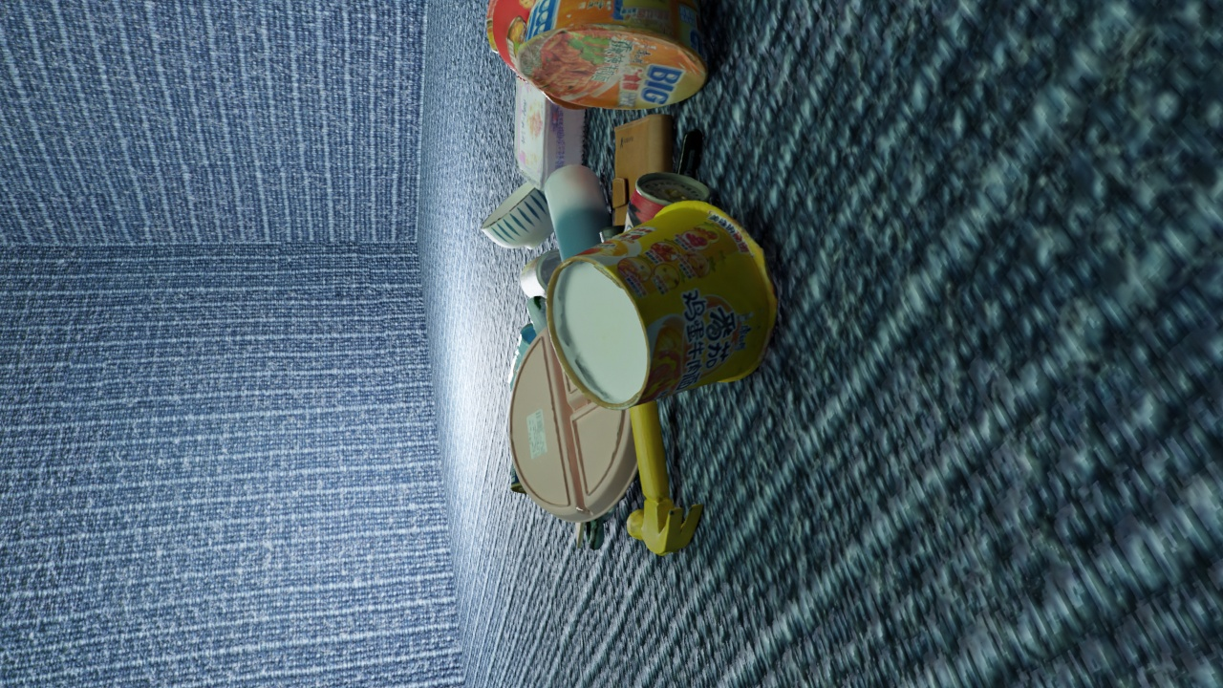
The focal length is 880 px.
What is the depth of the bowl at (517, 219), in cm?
117.6
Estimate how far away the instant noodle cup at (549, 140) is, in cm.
110.0
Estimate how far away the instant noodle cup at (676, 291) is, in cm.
61.4
